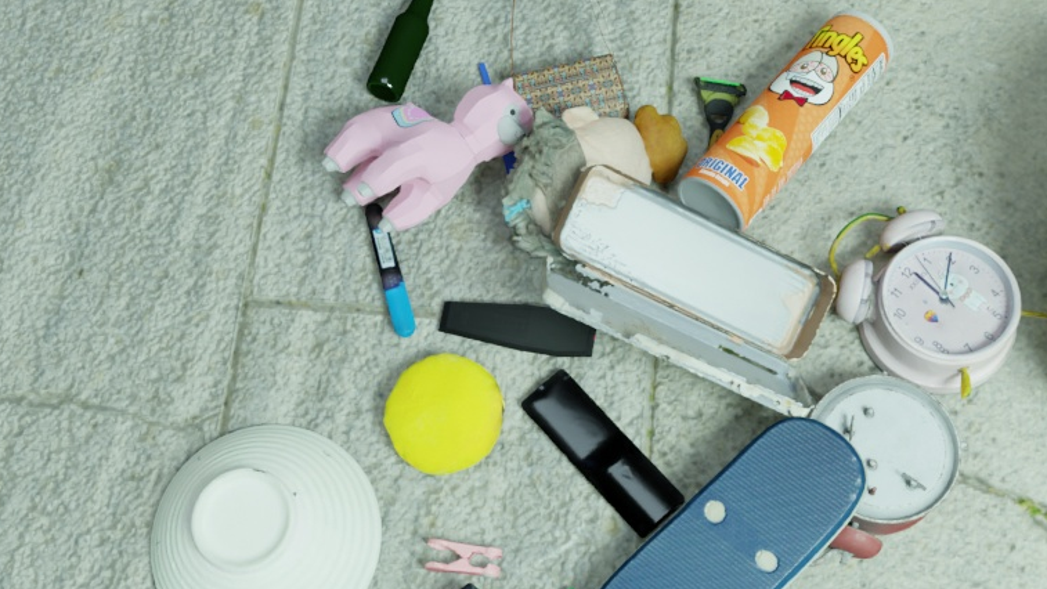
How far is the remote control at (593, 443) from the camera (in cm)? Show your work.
Opposite edges: (538, 385), (664, 519)
Physical span parallel to the image plane ≈ 13.9 cm
Span in pixels = √((664 - 538)² + (519 - 385)²) = 184 px
Focal length ≈ 1270 px
Distance from the camera = focal length × physical span / span in pixels = 1270 × 13.9 / 184 = 95.9 cm
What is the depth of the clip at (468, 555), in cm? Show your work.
Opposite edges: (424, 564), (501, 571)
Physical span parallel to the image plane ≈ 5.8 cm
Span in pixels = √((501 - 424)² + (571 - 564)²) = 77 px
Distance from the camera = focal length × physical span / span in pixels = 1270 × 5.8 / 77 = 95.7 cm
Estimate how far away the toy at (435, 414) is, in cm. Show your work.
Opposite edges: (441, 353), (441, 475)
Physical span parallel to the image plane ≈ 9.4 cm
Span in pixels = 475 - 353 = 122 px
Distance from the camera = focal length × physical span / span in pixels = 1270 × 9.4 / 122 = 97.9 cm
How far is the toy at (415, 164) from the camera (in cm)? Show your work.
Opposite edges: (347, 206), (509, 78)
Physical span parallel to the image plane ≈ 16.5 cm
Span in pixels = √((509 - 347)² + (206 - 78)²) = 206 px
Distance from the camera = focal length × physical span / span in pixels = 1270 × 16.5 / 206 = 101.7 cm
